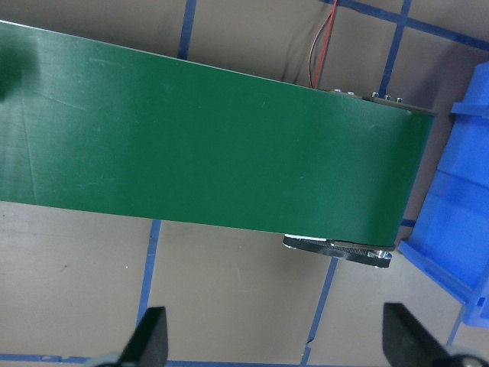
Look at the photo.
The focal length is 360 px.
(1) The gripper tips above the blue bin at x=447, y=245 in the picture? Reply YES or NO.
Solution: NO.
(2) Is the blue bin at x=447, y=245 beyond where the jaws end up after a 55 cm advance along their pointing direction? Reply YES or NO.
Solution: NO.
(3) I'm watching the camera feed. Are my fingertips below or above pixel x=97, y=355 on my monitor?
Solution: Above.
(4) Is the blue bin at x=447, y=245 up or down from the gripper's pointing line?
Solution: down
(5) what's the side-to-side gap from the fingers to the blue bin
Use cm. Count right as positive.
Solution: +22.6
